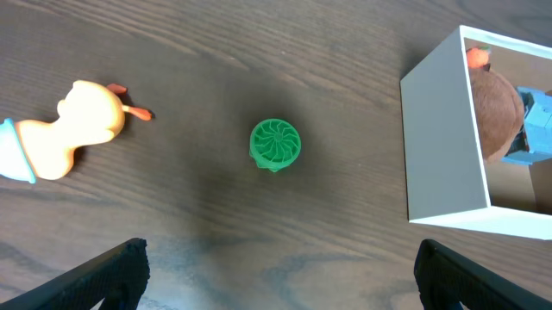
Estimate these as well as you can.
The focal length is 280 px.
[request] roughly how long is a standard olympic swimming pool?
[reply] 50 metres
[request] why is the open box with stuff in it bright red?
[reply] it isn't red, the box is a pale grey-white.
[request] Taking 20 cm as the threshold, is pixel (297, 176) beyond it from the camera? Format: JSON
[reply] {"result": true}
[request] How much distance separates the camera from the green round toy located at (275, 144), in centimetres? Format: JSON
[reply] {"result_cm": 27.8}
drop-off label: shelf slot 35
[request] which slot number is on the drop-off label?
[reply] slot 35
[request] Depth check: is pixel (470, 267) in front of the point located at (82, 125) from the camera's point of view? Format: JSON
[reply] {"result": true}
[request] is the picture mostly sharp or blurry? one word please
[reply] sharp
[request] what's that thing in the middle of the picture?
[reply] it's a small round green object with swirly ridges on top.
